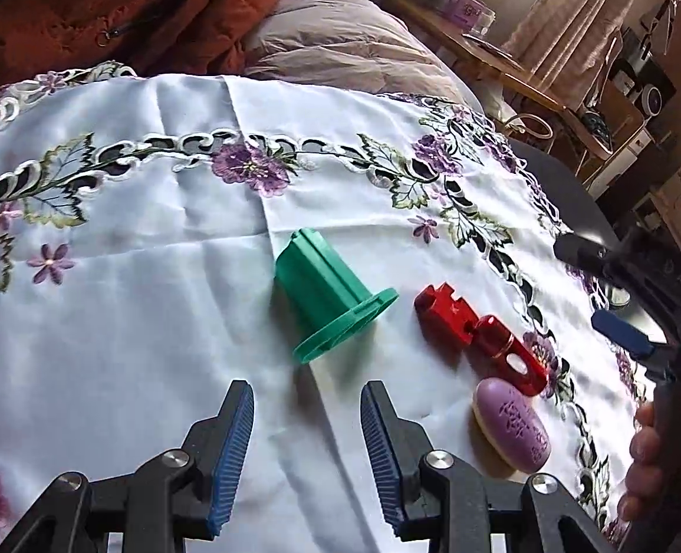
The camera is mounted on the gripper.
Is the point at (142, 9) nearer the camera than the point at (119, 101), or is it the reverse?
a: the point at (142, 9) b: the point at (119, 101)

b

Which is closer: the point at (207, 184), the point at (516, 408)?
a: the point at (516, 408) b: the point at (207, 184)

a

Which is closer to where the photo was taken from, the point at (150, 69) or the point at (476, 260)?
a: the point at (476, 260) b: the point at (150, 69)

a

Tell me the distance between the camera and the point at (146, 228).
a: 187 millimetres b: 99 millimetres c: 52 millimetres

a

